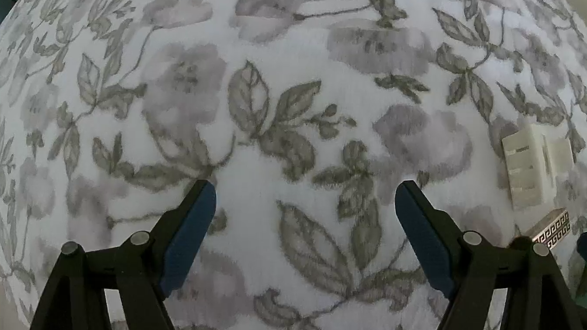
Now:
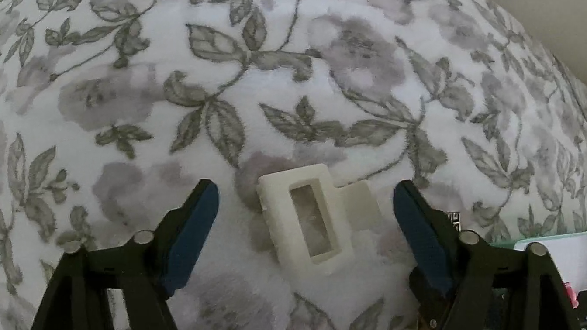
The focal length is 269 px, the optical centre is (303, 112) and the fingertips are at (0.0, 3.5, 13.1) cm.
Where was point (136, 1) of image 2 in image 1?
out of view
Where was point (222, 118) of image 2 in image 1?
[480, 86]
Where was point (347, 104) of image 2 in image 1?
[537, 94]
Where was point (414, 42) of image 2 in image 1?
[563, 59]
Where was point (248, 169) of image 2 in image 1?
[495, 126]
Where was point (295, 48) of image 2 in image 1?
[508, 47]
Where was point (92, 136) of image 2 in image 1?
[370, 78]
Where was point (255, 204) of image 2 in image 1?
[500, 153]
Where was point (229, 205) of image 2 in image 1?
[486, 150]
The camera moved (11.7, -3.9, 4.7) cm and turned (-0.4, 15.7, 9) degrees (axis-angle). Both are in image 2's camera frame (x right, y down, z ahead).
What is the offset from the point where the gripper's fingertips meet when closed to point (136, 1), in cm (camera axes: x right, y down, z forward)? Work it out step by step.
In image 1: out of view, so can't triangulate
Depth ≈ 16.5 cm
Right of the camera ≈ -12.9 cm
Down from the camera ≈ -8.6 cm
From the fingertips = (right, down, depth) - fingertips = (-12.9, -8.6, 16.5) - (0.0, 3.5, 13.1) = (-12.9, -12.1, 3.4) cm
Between the fingers? no
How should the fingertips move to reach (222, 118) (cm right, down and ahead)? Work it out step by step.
In image 1: (480, 86)
Lens distortion: too large to triangulate
Depth ≈ 14.4 cm
Right of the camera ≈ -4.5 cm
Down from the camera ≈ 0.3 cm
From the fingertips = (right, down, depth) - fingertips = (-4.5, 0.3, 14.4) - (0.0, 3.5, 13.1) = (-4.5, -3.2, 1.3) cm
Between the fingers? no
